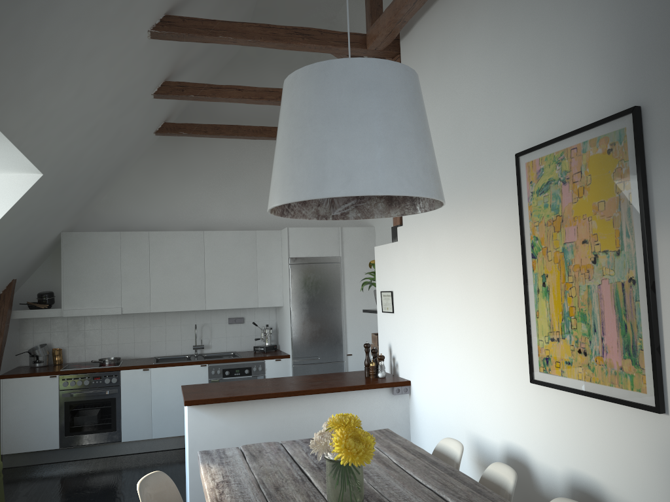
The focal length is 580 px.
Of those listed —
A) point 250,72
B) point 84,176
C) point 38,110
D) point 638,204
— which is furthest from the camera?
point 250,72

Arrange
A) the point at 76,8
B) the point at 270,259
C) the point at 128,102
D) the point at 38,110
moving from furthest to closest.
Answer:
the point at 270,259 → the point at 128,102 → the point at 38,110 → the point at 76,8

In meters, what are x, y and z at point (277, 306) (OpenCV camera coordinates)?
(-0.71, 0.70, 7.21)

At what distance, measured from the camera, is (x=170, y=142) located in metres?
7.07

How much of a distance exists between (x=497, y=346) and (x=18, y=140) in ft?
10.1

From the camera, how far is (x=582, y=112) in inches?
102

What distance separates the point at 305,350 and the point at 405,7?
12.9 feet

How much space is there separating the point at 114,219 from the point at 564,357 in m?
5.59

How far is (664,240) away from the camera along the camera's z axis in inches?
85.6

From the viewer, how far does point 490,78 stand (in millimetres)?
3298

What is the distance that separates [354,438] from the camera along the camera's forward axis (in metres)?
2.19

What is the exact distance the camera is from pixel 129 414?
6.02 m

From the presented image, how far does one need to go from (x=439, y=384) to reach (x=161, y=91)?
3594mm

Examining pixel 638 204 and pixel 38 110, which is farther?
pixel 38 110

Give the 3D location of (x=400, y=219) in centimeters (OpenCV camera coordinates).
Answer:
(53, -25, 468)

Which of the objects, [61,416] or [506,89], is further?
[61,416]

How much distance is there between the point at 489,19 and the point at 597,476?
2445 millimetres

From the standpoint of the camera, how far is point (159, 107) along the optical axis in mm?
5990

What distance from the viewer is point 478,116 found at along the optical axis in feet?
11.2

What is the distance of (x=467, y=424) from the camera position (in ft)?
11.9

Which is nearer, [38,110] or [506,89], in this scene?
[506,89]

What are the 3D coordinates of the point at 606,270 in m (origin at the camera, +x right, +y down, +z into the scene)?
(1.13, 0.08, 2.43)

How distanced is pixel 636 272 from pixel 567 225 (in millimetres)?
444
